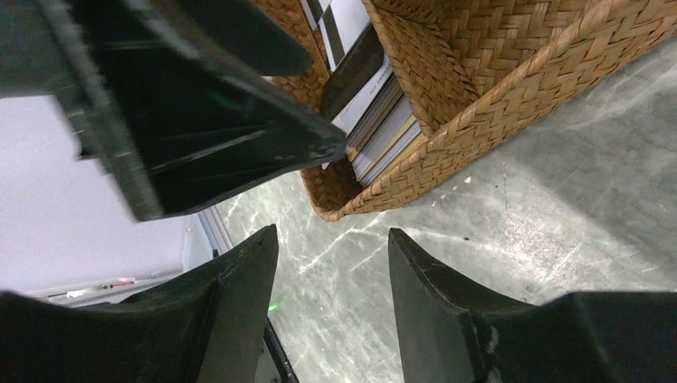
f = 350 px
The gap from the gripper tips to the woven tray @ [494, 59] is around 131 millimeters.
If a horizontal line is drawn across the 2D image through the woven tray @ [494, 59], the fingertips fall below it.
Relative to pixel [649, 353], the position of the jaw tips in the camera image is higher.
